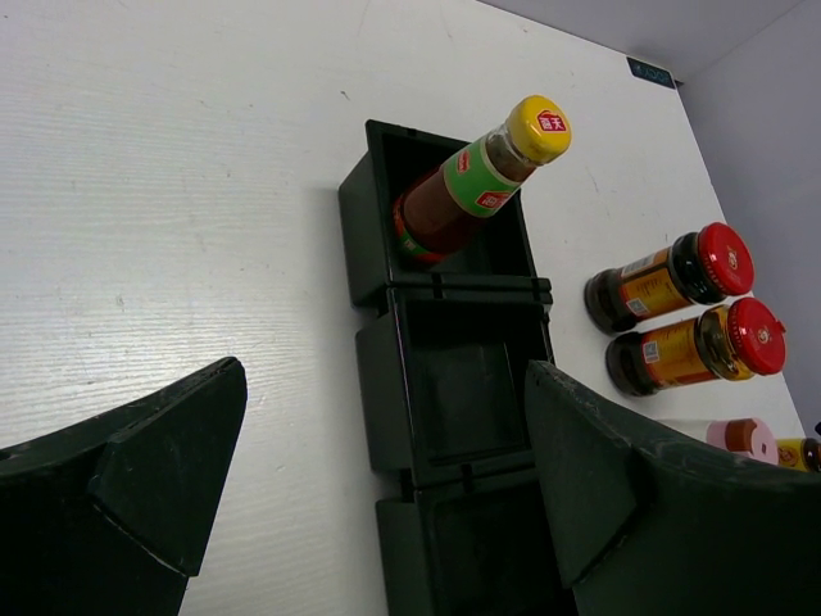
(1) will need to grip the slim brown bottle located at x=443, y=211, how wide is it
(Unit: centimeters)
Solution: 3.9
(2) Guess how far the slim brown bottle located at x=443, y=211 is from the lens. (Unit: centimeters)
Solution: 29.9
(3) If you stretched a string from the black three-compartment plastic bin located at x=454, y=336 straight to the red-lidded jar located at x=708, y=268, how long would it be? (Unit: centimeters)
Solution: 21.5
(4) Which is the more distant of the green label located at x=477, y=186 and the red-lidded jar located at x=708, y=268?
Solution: red-lidded jar
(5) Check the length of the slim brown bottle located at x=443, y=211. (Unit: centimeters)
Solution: 12.5
